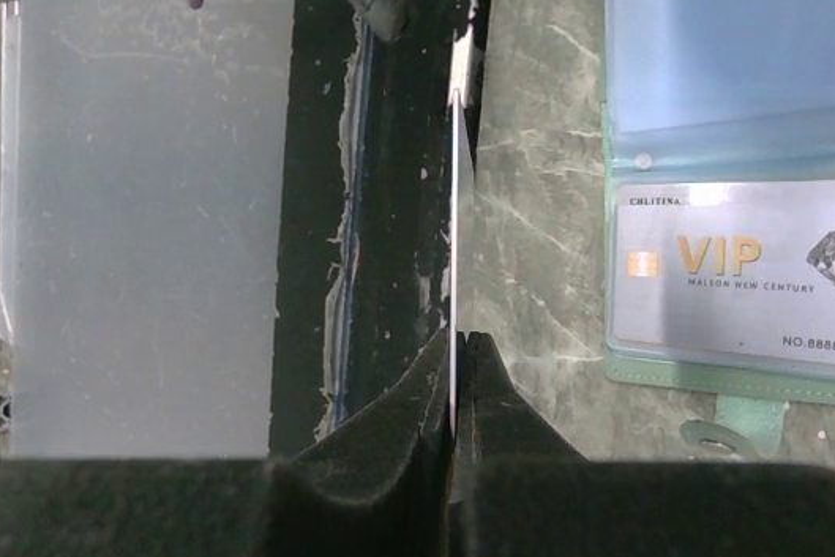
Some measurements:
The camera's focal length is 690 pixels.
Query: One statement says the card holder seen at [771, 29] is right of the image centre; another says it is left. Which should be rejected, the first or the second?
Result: the second
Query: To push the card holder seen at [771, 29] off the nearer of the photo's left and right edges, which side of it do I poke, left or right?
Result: left
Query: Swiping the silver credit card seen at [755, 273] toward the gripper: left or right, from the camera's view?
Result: left
